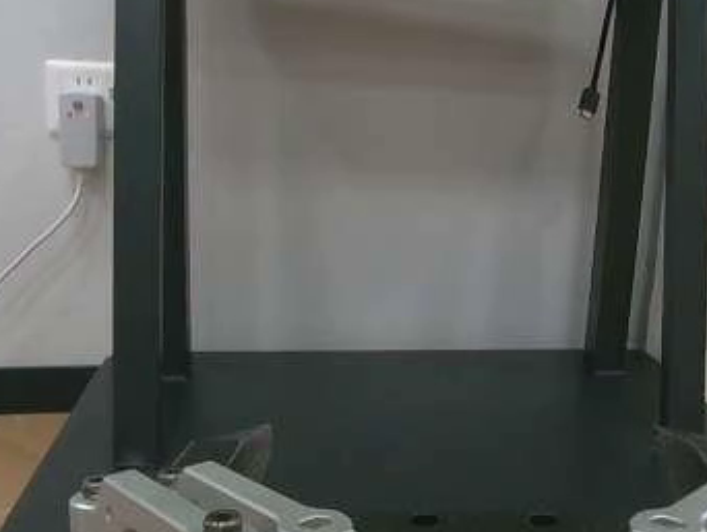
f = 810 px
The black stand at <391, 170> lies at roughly 103.6 cm from the camera.
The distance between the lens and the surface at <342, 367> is 99.1 cm.
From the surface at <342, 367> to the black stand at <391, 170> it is 25.7 cm.
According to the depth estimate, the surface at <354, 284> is 106.5 cm from the camera.
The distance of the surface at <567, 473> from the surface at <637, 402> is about 20.2 cm.
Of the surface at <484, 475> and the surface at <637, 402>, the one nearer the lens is the surface at <484, 475>.
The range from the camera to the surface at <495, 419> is 85.6 cm.
